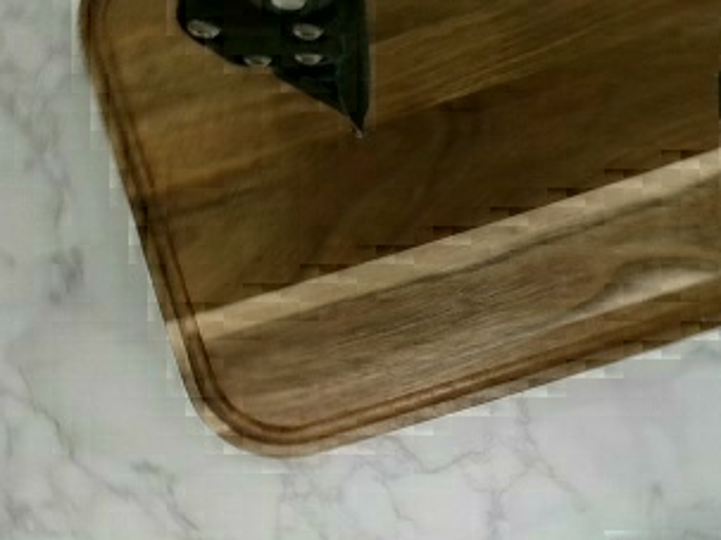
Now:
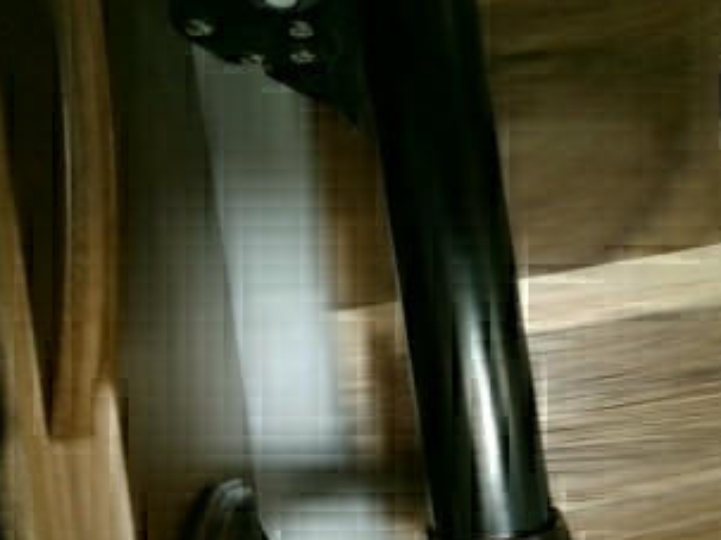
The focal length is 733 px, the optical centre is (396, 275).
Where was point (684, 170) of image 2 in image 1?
[330, 232]
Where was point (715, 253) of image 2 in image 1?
[350, 271]
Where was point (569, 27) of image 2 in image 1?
[266, 171]
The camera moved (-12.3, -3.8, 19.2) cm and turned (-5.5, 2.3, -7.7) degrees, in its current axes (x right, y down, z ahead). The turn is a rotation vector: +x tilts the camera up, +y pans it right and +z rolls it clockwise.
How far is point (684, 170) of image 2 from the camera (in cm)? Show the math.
Match in image 1: (330, 232)
Lens distortion: small
Corrected for the turn = (330, 232) rotated by (5.5, -2.3, 7.7) degrees = (311, 150)
Parallax in x = 311 - 684 = -373 px
Pixels from centre = 311 - 396 = -85 px
Depth = (focal length × move right - pixels from centre × move ahead) / parallax = (733 × (-12.3) - (-85) × 19.2) / (-373) = (-9015.9 - (-1632)) / (-373) = -7383.9 / (-373) = 19.8 cm
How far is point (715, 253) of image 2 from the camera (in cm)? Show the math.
Match in image 1: (350, 271)
Lens distortion: small
Corrected for the turn = (350, 271) rotated by (5.5, -2.3, 7.7) degrees = (326, 192)
Parallax in x = 326 - 715 = -389 px
Pixels from centre = 326 - 396 = -70 px
Depth = (focal length × move right - pixels from centre × move ahead) / parallax = (733 × (-12.3) - (-70) × 19.2) / (-389) = (-9015.9 - (-1344)) / (-389) = -7671.9 / (-389) = 19.7 cm
